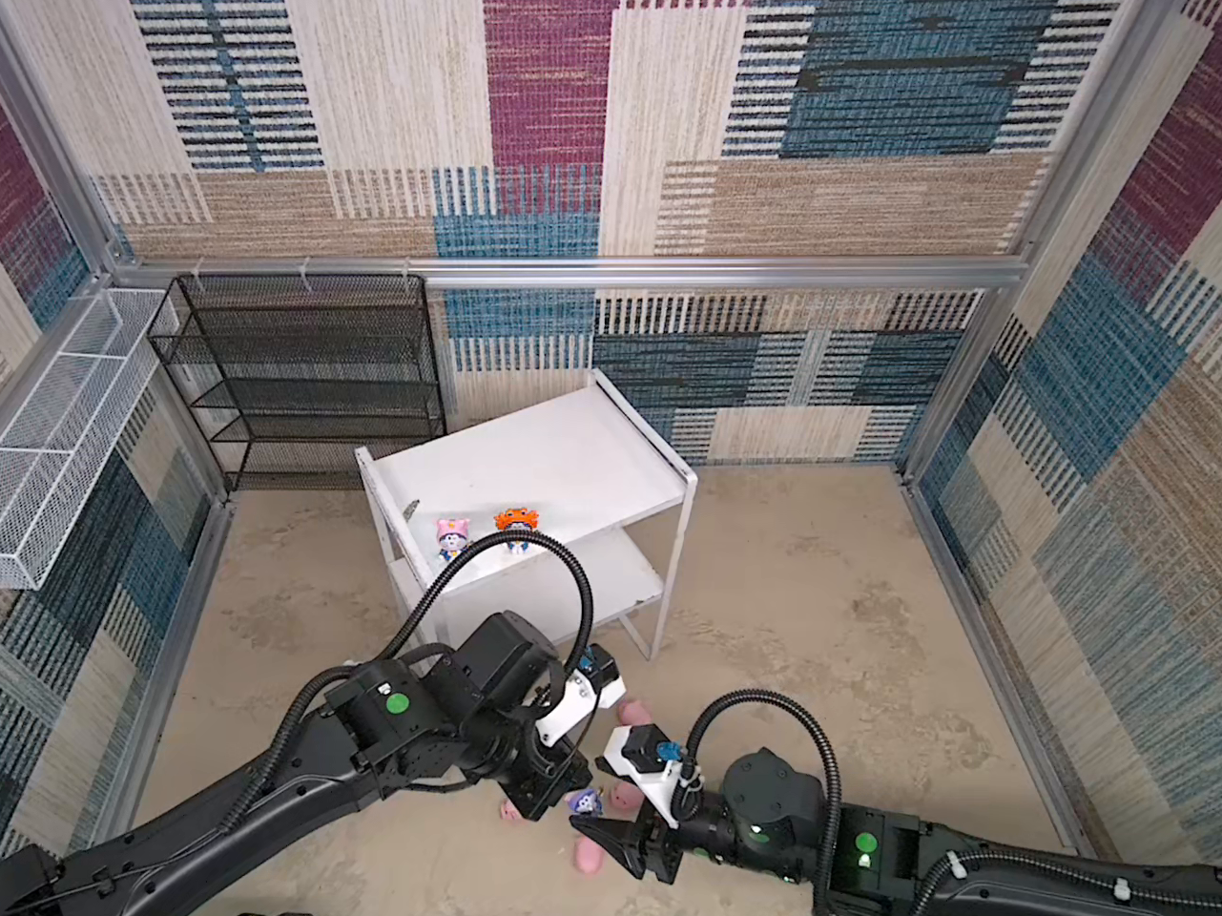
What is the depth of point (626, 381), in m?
1.139
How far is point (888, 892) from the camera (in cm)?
53.3
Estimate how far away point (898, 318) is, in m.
1.061
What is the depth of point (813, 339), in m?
1.088
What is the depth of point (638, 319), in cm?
106.1
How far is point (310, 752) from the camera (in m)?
0.469
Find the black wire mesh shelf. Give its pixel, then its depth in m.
(288, 378), 1.120 m
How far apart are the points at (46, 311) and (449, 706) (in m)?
0.720
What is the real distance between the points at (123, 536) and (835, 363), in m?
1.070
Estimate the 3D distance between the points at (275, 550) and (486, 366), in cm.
44.1
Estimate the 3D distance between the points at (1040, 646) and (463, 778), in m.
0.827
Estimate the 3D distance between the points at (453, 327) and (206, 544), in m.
0.556
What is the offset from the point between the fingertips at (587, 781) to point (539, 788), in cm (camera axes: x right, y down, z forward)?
-4.5, -2.5, -9.2
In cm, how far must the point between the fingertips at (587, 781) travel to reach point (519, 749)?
13.3
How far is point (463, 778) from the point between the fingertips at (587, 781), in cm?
14.3
